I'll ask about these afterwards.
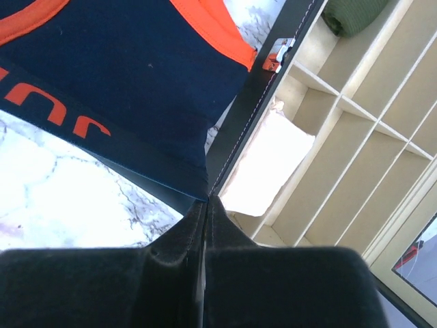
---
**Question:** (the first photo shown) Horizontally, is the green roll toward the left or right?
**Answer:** right

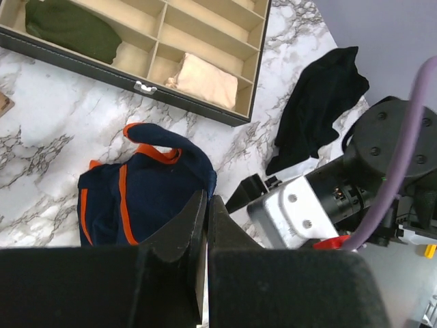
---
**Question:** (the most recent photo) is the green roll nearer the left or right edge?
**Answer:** left

